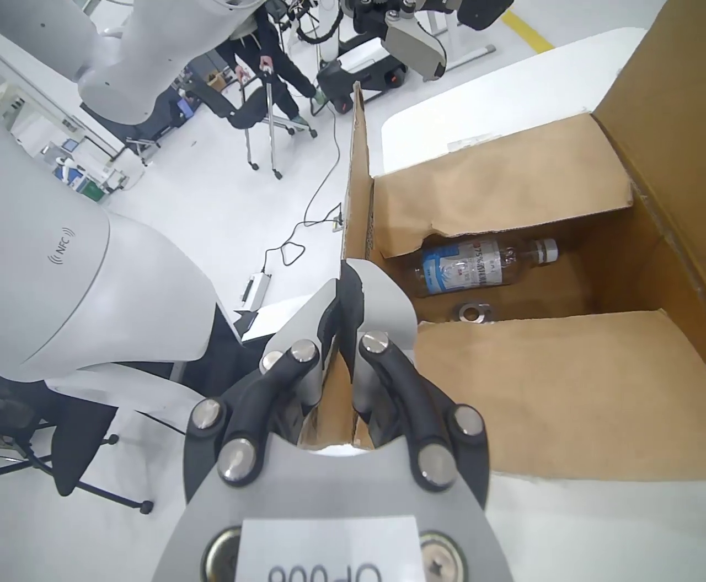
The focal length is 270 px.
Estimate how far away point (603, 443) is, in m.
0.138
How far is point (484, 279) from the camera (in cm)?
33.4
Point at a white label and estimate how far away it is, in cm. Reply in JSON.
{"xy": [371, 548], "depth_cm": 4.6}
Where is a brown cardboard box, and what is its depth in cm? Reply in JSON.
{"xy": [587, 381], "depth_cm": 16.3}
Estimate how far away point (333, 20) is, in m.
1.754
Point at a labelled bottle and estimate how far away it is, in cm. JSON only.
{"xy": [481, 261], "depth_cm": 32.5}
